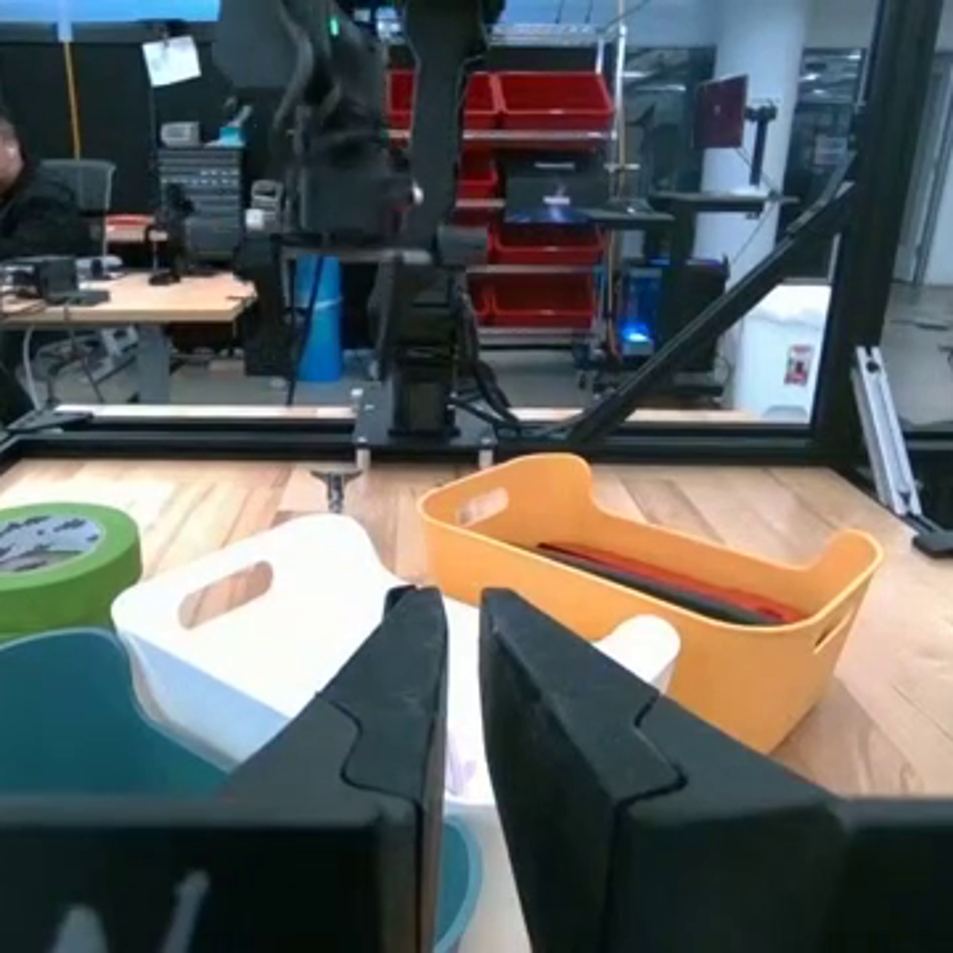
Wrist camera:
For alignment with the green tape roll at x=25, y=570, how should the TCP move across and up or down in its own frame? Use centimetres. 20.3 centimetres to the left, 14.1 centimetres down
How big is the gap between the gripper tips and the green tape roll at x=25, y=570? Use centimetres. 39.7 centimetres
